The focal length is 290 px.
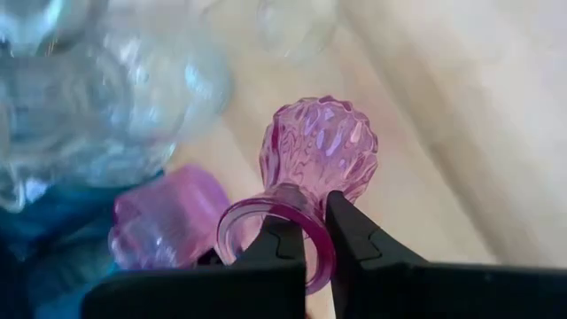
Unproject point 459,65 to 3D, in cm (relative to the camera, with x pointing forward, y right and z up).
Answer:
(18.3, 11.5, 6.0)

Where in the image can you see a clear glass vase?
(105, 97)

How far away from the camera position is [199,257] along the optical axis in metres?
0.209

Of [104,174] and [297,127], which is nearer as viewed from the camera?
[297,127]

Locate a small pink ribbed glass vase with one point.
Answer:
(314, 159)

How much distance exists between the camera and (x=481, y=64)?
178 mm

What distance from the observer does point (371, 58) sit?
20.6 cm

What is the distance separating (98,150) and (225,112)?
88 mm

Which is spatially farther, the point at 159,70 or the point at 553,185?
the point at 553,185

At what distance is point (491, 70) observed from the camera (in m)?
0.177

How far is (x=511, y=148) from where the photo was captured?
0.604 feet

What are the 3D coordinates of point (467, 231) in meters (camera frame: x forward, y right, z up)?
(0.170, 0.111, -0.044)

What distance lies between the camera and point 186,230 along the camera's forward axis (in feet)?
0.658

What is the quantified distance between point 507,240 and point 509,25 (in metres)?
0.143

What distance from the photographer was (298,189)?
10.6cm

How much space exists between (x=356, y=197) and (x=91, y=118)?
0.130m

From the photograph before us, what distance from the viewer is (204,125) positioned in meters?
0.194

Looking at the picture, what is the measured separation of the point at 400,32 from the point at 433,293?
197mm

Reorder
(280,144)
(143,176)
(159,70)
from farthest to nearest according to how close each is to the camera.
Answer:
(143,176)
(159,70)
(280,144)
